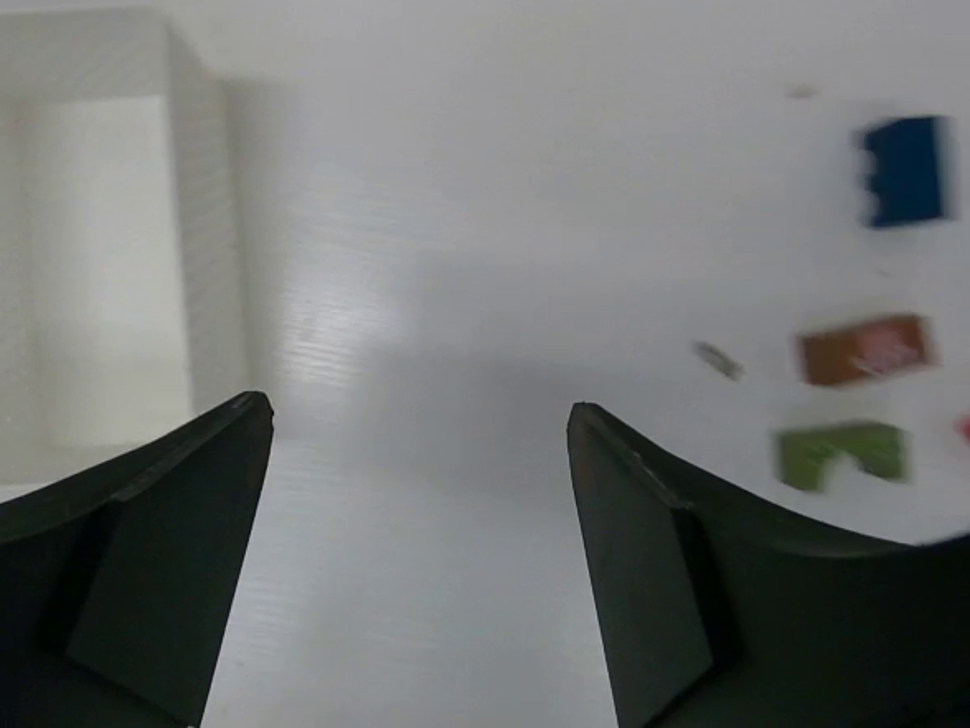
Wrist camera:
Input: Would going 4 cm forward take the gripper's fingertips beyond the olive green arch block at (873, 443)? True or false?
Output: false
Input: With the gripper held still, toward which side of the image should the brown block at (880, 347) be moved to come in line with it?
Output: left
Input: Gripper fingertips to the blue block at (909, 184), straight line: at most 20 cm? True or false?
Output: false
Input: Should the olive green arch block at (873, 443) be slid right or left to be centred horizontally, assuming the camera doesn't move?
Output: left
